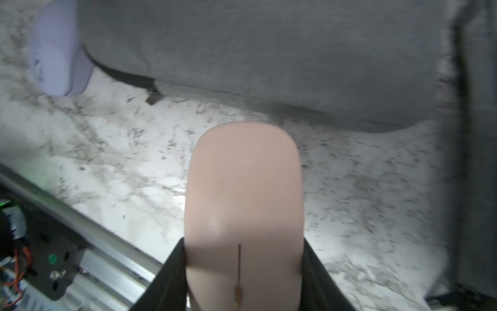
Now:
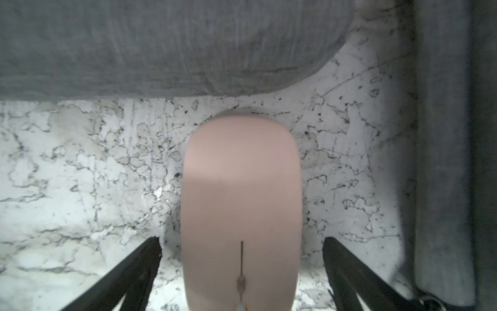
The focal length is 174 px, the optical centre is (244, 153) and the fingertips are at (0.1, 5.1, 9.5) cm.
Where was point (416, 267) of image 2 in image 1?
[459, 268]
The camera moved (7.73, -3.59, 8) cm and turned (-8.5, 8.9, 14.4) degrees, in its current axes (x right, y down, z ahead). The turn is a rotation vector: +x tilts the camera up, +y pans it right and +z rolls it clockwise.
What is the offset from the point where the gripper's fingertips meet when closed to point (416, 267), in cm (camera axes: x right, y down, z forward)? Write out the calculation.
In image 1: (459, 268)
Lens distortion: small
Without the rotation = (459, 268) rotated by (8.5, -8.9, -14.4) degrees = (406, 179)
Parallax in y = 179 − 267 = -88 px
Pixels from centre = 179 − 153 = 26 px
Depth = (focal length × move down − pixels from centre × move ahead) / parallax = (174 × (-3.59) − 26 × 8) / (-88) = (-624.66 − 208) / (-88) = -832.66 / (-88) = 9.5 cm
Right of the camera ≈ 9.4 cm
Down from the camera ≈ 5.8 cm
Offset = (right, down, depth) − fingertips = (9.4, 5.8, 9.5) − (0.1, 5.1, 9.5) = (9.3, 0.7, 0.0) cm
If I closed now, would that point be between the fingertips? no
